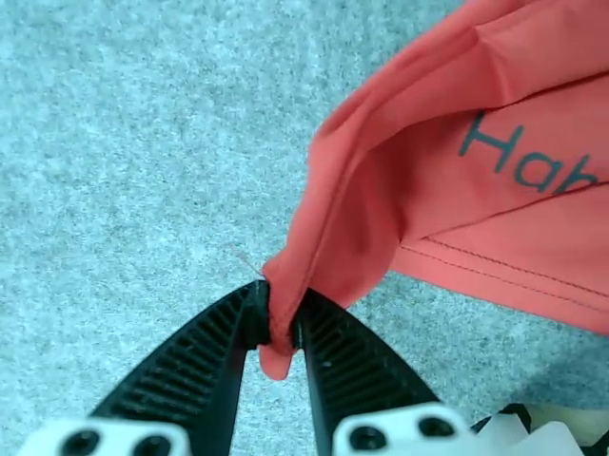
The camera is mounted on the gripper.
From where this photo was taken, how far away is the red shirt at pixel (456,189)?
Looks like 5.9 in.
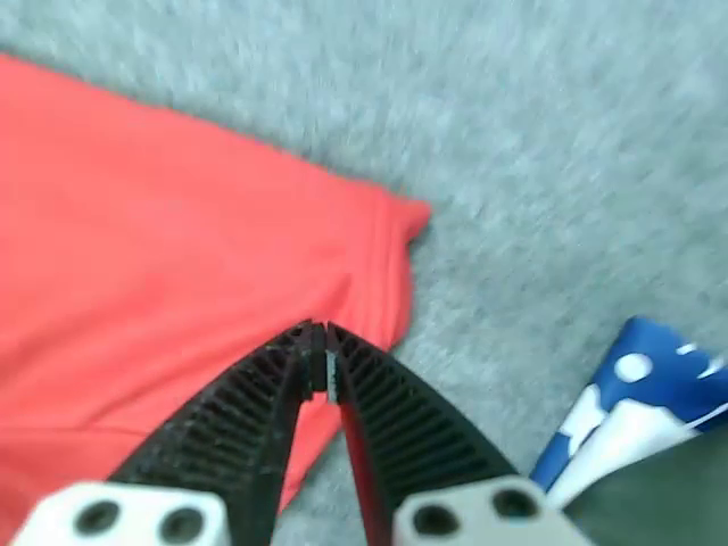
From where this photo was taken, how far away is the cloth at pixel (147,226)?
Looks like 7.6 in.
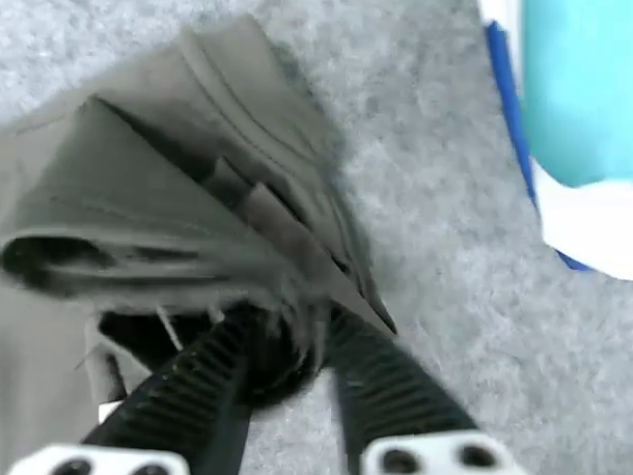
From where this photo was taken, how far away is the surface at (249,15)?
Looks like 6.9 in.
